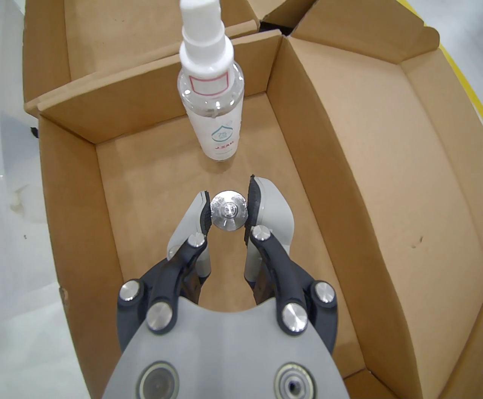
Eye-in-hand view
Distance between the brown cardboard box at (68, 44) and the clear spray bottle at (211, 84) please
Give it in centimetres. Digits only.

29.0

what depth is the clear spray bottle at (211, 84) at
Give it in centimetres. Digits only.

9.1

